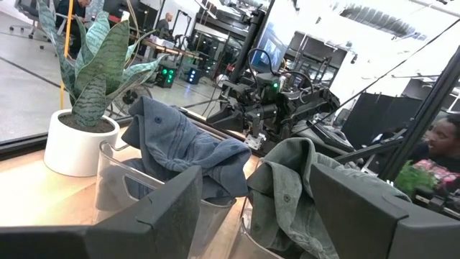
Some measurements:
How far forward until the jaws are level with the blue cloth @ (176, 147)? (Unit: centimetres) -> Roughly 19.3 centimetres
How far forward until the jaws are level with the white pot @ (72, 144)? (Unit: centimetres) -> Roughly 20.9 centimetres
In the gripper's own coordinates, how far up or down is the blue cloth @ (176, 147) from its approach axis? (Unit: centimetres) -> Down 7.2 centimetres
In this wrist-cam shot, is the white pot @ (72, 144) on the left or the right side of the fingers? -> Left
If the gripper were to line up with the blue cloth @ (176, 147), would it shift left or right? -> Left
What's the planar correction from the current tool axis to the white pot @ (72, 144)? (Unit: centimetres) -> Left 24.0 centimetres and down 7.5 centimetres
